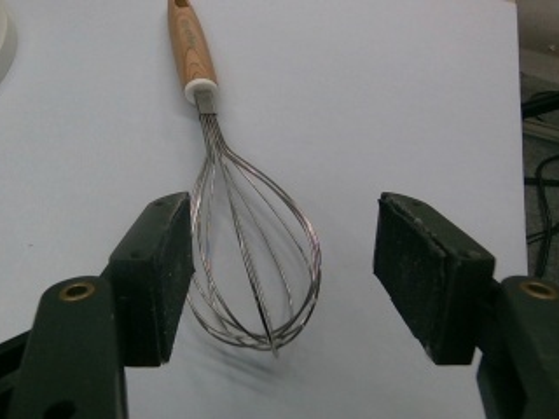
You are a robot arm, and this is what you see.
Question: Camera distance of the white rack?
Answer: No white rack visible

Question: Tell me if the surface at 390,128 is nearer to the camera than 0.53 m.
Answer: Yep

Question: Quick one: depth of the whisk?
Answer: ~0.190 m

